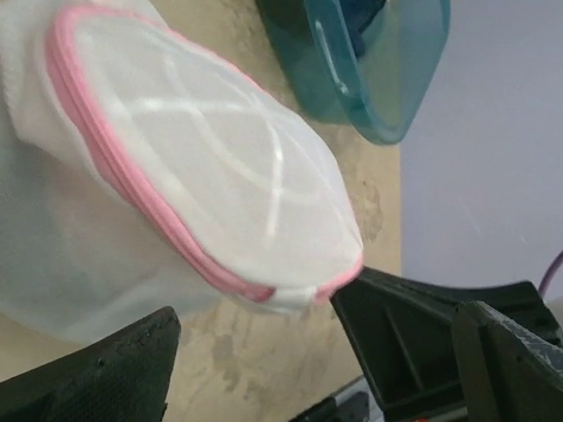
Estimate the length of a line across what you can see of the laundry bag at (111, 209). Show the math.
Actual size ≈ 14.1 cm
Endpoints: (23, 323), (227, 62)
Apparent size = √((227 - 23)² + (323 - 62)²) = 331 px
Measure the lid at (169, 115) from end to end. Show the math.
Actual size ≈ 14.0 cm
Endpoints: (62, 10), (340, 284)
Apparent size = √((340 - 62)² + (284 - 10)²) = 390 px
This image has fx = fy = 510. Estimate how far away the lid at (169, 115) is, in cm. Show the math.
Depth = focal length × actual size / apparent size = 510 × 14.0 / 390 = 18.3 cm
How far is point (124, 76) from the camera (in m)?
0.17
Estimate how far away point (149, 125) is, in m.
0.17
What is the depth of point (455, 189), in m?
0.75
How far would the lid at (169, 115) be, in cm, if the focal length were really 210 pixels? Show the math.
Depth = focal length × actual size / apparent size = 210 × 14.0 / 390 = 7.5 cm
